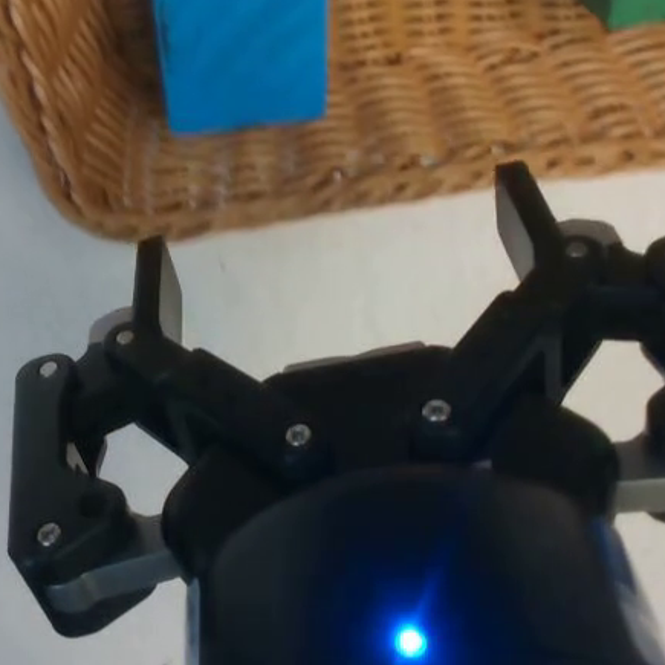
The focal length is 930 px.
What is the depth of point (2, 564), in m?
0.529
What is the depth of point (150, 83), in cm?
33.6
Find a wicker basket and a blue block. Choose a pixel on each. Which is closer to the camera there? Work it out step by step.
Wicker basket: at (465, 66), depth ≈ 33.5 cm
Blue block: at (240, 28), depth ≈ 26.7 cm
Comparison: 26.7 < 33.5
Closer to the camera: blue block
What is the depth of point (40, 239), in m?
0.391
